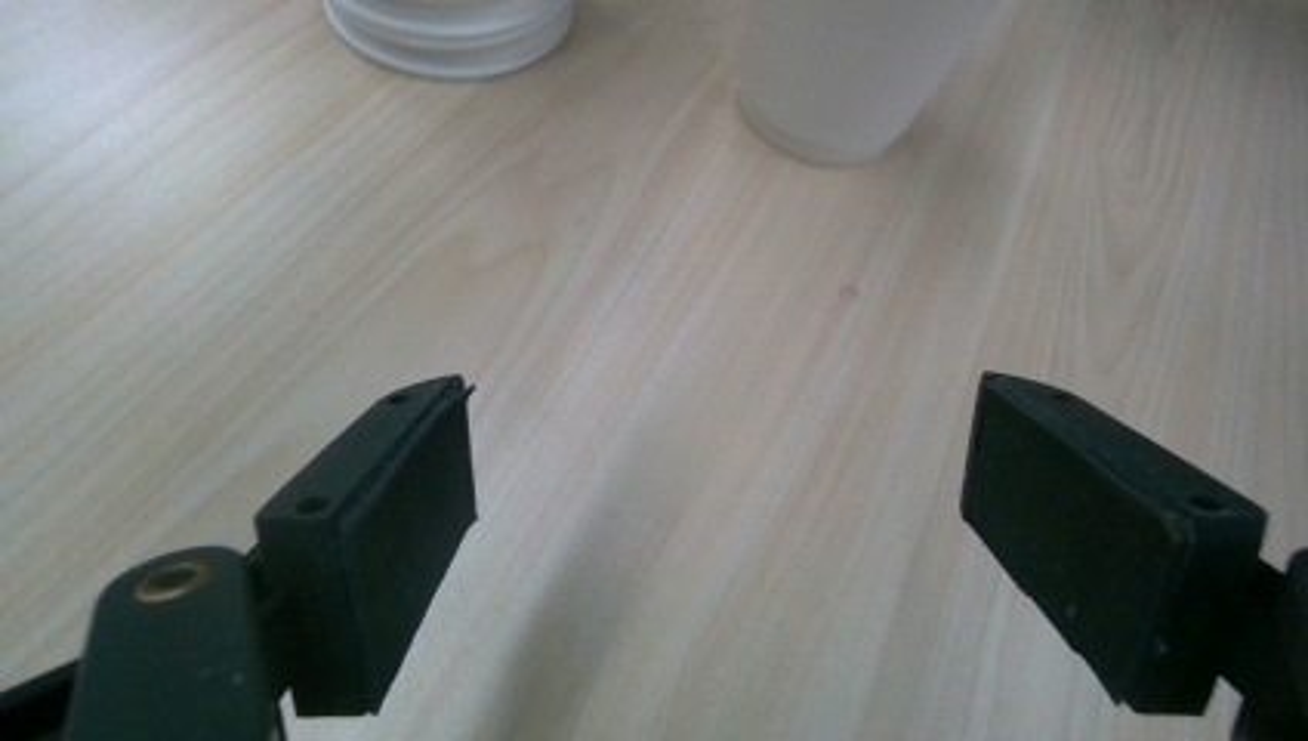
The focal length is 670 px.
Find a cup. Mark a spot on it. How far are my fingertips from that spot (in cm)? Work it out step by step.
Where the fingertips would meet: at (711, 415), depth ≈ 11.4 cm
Cup: at (846, 63), depth ≈ 19.1 cm
Forward = object depth − fingertip depth = 19.1 − 11.4 = 7.7 cm
Right of the fingertips ≈ 4.5 cm
Down from the fingertips ≈ -9.6 cm
Straight-line distance = √(forward² + right² + down²) = √(7.7² + 4.5² + (-9.6)²) = 13.1 cm
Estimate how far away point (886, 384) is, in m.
0.193
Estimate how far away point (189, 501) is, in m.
0.154
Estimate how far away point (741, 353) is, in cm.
19.2
